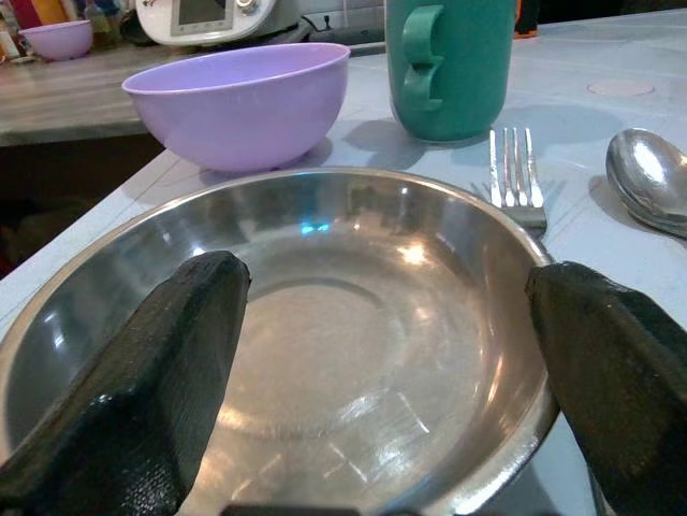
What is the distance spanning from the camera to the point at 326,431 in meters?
0.127

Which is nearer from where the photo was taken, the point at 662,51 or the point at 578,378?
the point at 578,378

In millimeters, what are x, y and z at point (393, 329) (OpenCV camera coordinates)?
(18, 28, 156)

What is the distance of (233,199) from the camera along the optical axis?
19.9 centimetres

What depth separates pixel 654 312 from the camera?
70 millimetres

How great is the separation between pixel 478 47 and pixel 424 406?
21.4cm

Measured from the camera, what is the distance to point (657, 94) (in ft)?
1.093

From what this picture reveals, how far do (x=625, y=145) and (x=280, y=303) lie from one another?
18.3cm

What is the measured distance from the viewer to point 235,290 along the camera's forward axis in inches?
3.66

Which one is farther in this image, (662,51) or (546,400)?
(662,51)

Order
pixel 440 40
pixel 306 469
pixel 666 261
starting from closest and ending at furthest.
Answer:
pixel 306 469
pixel 666 261
pixel 440 40

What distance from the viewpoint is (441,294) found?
0.537 feet

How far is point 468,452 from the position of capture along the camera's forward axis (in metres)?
0.111

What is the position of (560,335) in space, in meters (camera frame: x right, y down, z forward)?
(0.043, 0.017, 0.086)

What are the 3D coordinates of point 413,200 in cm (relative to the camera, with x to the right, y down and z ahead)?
(3.0, -2.2, 18.1)

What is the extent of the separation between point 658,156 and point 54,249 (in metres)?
0.310

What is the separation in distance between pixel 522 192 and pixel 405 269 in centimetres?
7.5

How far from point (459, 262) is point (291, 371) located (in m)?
0.074

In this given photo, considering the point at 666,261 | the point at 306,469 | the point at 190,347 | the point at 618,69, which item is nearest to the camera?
the point at 190,347

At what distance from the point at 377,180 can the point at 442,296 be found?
6.0cm

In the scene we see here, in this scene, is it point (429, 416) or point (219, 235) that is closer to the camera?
point (429, 416)

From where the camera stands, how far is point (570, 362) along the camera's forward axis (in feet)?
0.270

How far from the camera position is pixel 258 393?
14.1 cm
